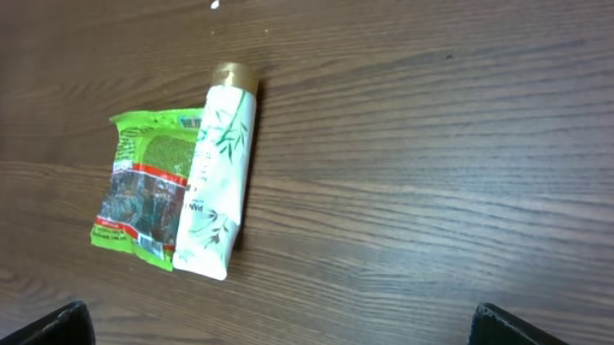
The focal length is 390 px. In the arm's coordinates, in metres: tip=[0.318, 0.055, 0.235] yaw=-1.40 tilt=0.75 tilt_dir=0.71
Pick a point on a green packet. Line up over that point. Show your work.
Green packet: pixel (136, 219)
Where the gripper would land: (412, 279)
Error right in the image ≈ -0.284 m
Error up in the image ≈ 0.056 m
Image right, in the arm's axes = (cos(yaw), sin(yaw)) = (cos(-1.40), sin(-1.40)) = (0.170, -0.985)
Image up, in the arm's axes = (-sin(yaw), cos(yaw)) = (0.985, 0.170)
Move = error right · image right + error up · image up = -0.284 · (0.170, -0.985) + 0.056 · (0.985, 0.170) = (0.007, 0.289) m
Target = tip + move = (0.318, 0.055) + (0.007, 0.289) = (0.325, 0.344) m
Distance to move = √(0.007² + 0.289²) = 0.289 m
Already lined up (within 0.02 m)? 0.289 ≥ 0.02, so no
